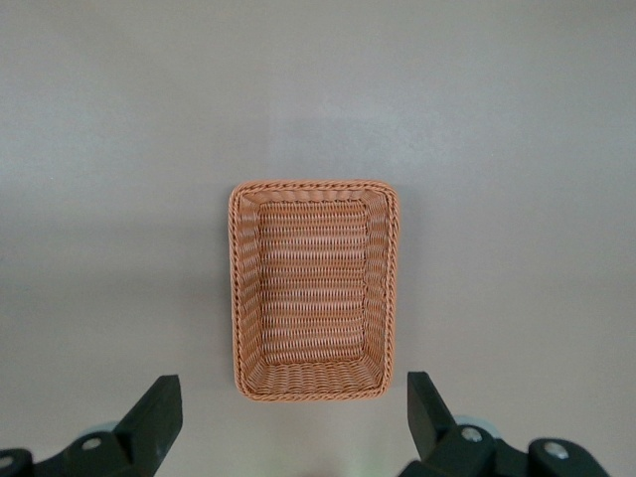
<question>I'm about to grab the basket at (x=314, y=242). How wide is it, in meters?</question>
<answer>0.242</answer>
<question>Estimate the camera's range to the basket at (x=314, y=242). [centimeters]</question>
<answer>61.3</answer>
